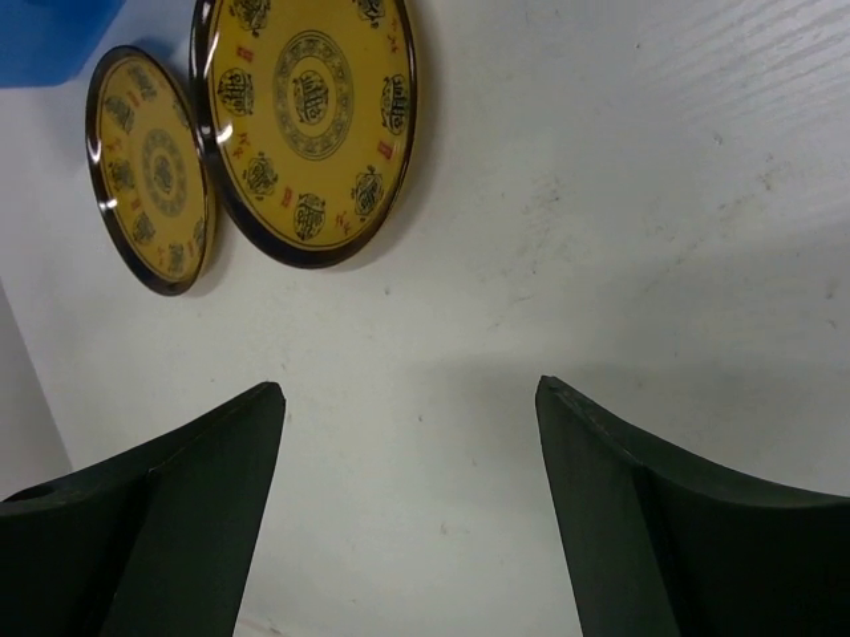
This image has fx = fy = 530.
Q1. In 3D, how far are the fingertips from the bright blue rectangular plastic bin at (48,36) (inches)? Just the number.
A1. 14

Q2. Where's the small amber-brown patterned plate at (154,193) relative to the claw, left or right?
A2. left

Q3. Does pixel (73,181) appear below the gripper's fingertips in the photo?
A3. no

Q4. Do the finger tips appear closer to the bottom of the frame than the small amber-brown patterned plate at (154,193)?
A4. yes

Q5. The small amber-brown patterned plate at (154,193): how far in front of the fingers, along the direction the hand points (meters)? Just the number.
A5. 0.21

